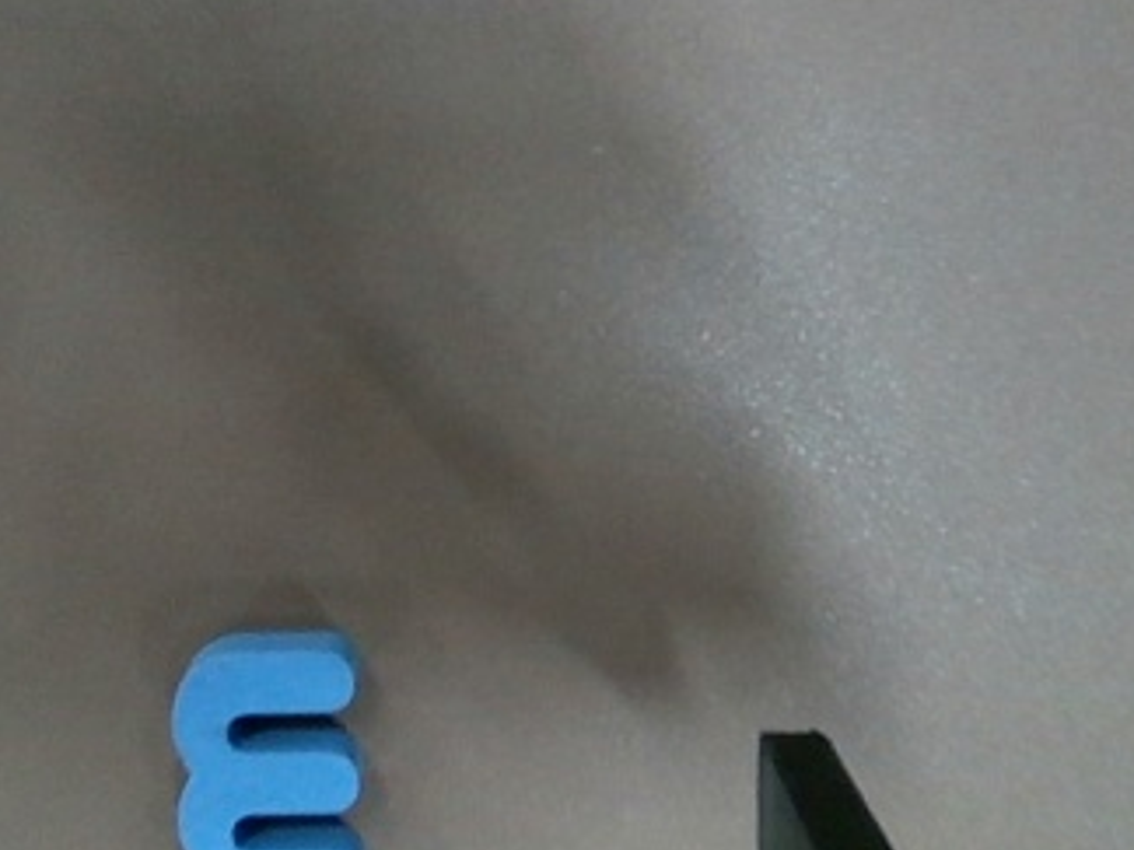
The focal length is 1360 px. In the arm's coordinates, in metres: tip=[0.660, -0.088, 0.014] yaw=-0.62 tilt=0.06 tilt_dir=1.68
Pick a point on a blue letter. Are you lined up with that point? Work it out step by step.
Blue letter: at (271, 841)
Going straight down, the gripper lands at: (377, 693)
Offset right in the image ~ -0.015 m
Offset up in the image ~ -0.019 m
Image right, in the arm's axes = (cos(yaw), sin(yaw)) = (cos(-0.62), sin(-0.62)) = (0.814, -0.581)
Image up, in the arm's axes = (-sin(yaw), cos(yaw)) = (0.581, 0.814)
Move = offset right * image right + offset up * image up = -0.015 * (0.814, -0.581) + (-0.019) * (0.581, 0.814) = (-0.023, -0.007) m
Target = tip + move = (0.660, -0.088) + (-0.023, -0.007) = (0.637, -0.095) m
Distance to move = sqrt((-0.023)**2 + (-0.007)**2) = 0.024 m
Lined up (within 0.02 m)? 0.024 >= 0.02, so no
